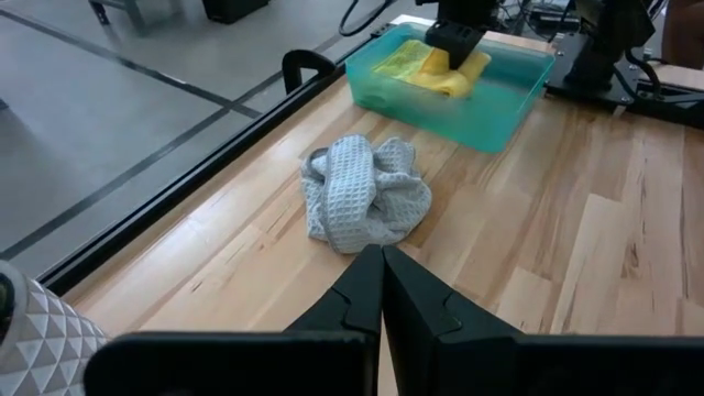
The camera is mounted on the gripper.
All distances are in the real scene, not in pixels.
What's the spatial distance between the spot at (604,193) and the spot at (250,270)? Tell me briefly.
Answer: Somewhere around 0.41 meters.
What is the distance between the camera and the spot at (68,99)? Tell me briefly.
Answer: Approximately 2.33 meters.
Give me the direct distance from the spot at (426,124) to the spot at (198,112). Tell me briefly.
Answer: About 2.02 meters apart.
